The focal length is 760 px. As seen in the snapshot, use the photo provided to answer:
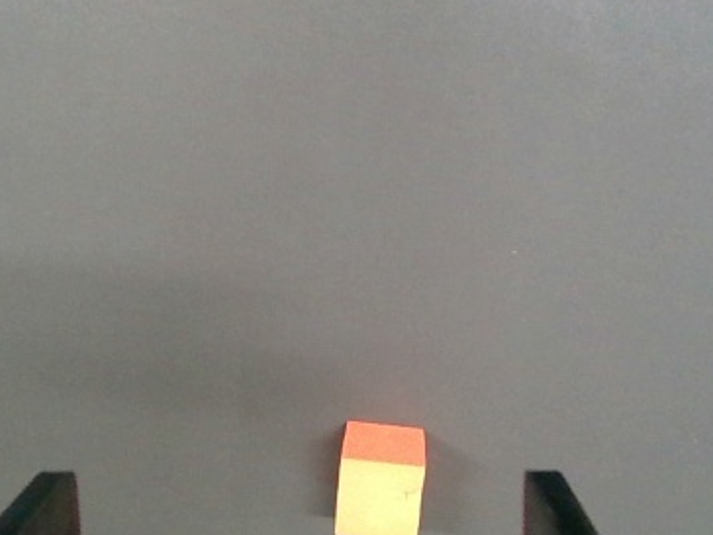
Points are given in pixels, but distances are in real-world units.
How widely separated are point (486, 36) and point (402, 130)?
0.289 feet

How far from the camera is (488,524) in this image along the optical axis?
2.015ft

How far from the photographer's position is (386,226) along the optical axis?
56.3 centimetres

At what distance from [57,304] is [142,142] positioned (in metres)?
0.148

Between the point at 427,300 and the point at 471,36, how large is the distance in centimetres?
19.5

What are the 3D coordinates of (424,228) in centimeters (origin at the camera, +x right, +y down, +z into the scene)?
(4.9, -2.9, 56.2)

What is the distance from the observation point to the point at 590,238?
0.557 meters

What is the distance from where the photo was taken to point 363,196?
559 millimetres

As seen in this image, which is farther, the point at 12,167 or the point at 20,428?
the point at 20,428

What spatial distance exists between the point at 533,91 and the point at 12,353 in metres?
0.452

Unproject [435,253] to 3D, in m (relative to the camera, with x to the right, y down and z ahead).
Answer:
(0.058, -0.011, 0.566)

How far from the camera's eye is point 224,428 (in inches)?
23.94

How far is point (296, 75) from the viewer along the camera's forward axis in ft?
1.774

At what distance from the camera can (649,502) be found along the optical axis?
1.975 feet

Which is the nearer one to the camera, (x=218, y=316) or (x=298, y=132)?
(x=298, y=132)

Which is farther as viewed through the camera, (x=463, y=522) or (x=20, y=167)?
(x=463, y=522)

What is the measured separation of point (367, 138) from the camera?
1.799ft

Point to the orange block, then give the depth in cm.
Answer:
(380,483), 55.4 cm
